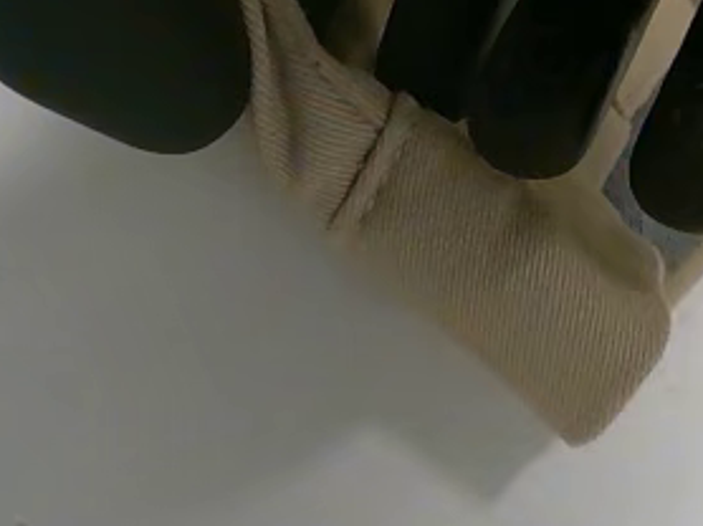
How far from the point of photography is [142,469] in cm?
13.1

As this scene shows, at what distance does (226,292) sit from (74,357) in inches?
0.89

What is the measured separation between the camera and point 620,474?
157 mm

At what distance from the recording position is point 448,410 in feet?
0.490

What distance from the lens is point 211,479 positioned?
5.26 inches

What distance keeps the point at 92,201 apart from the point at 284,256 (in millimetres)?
29

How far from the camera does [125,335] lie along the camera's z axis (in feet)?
0.447

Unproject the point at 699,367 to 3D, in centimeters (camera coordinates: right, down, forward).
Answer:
(6.0, 1.8, 17.1)

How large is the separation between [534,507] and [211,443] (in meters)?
0.049

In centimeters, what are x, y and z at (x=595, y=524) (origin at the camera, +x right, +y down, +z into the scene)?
(3.7, 3.9, 15.2)

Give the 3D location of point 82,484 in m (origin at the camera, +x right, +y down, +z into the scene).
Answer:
(-0.034, 0.028, 0.128)

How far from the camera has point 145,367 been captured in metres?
0.136

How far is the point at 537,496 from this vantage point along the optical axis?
0.150m

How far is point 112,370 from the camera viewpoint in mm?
134

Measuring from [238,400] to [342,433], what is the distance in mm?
15

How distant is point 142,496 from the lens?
13.0 centimetres
